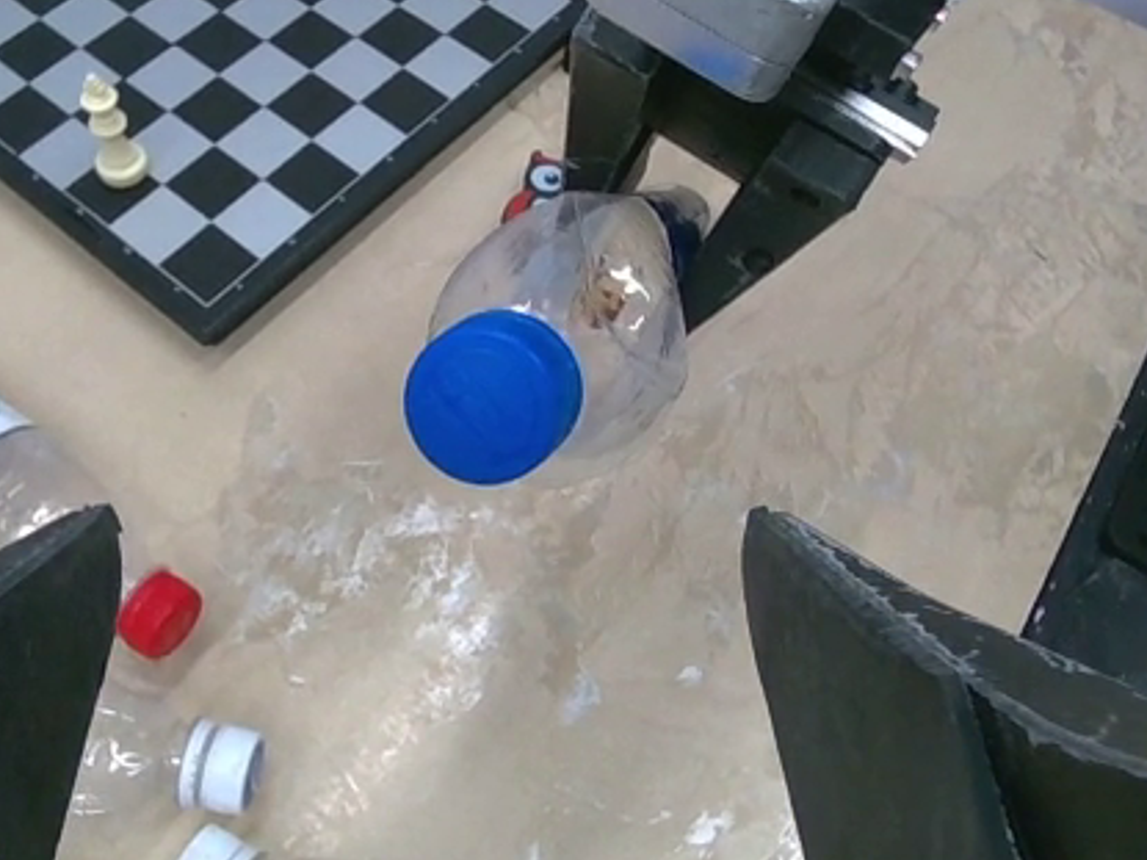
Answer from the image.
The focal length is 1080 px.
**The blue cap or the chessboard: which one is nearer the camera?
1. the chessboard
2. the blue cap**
2. the blue cap

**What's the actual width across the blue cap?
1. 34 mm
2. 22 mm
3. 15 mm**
1. 34 mm

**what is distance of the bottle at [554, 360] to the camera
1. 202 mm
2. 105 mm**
1. 202 mm

